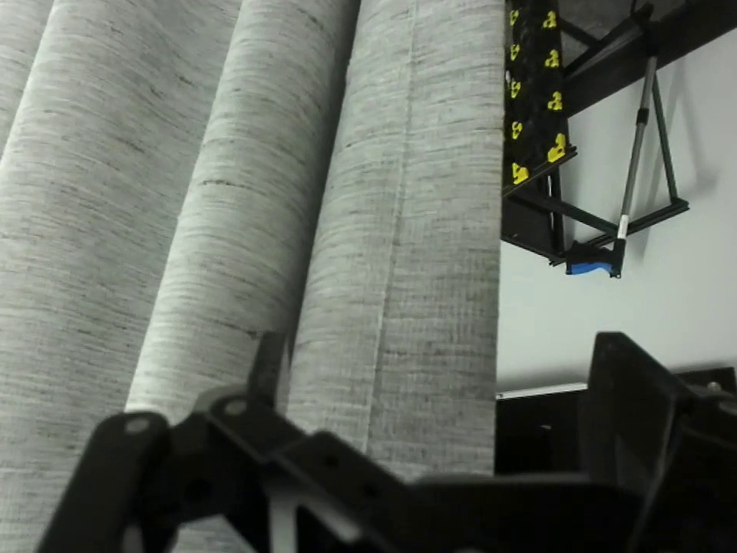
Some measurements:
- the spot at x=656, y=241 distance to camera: 1.3 meters.
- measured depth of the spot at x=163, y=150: 0.3 meters.
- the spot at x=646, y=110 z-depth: 1.4 meters.
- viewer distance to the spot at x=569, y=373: 1.3 meters.
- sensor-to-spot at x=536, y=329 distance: 1.4 meters.
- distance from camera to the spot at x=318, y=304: 0.2 meters.
